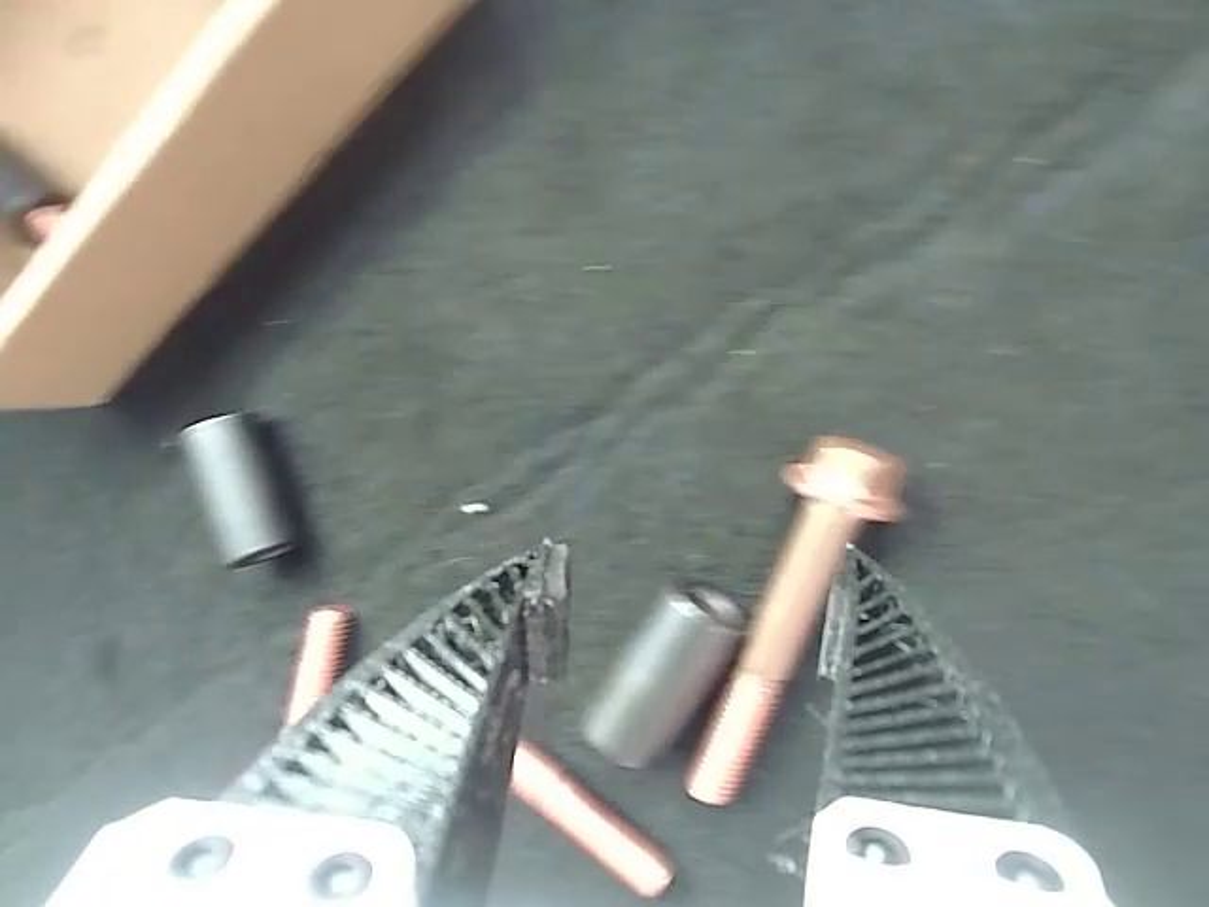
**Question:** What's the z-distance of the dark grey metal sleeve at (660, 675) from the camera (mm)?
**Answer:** ~175 millimeters

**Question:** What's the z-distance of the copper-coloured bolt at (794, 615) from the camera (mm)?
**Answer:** ~164 millimeters

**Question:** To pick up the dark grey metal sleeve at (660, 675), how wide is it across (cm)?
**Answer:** ~2.0 centimeters

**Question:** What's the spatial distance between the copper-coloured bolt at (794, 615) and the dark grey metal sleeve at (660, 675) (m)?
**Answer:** ~0.031 meters

